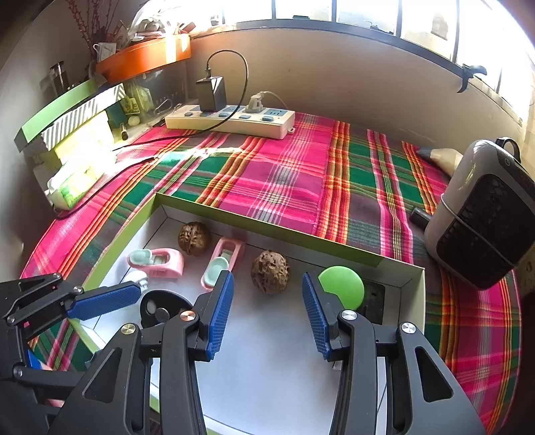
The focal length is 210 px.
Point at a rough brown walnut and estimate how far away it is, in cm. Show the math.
Position in the image: (194, 236)
Edge pixels: (191, 255), (197, 221)
Size in pixels = √((197 − 191)² + (255 − 221)²) = 35 px
Real size ≈ 2.8 cm
Distance = focal length × real size / size in pixels = 210 × 2.8 / 35 = 16.8 cm
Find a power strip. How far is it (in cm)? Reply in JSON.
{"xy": [272, 122], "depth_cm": 28.6}
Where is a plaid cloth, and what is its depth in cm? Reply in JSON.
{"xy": [333, 180], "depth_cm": 23.3}
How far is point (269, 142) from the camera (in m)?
0.29
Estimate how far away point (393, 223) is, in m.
0.19
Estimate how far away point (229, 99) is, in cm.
46.5
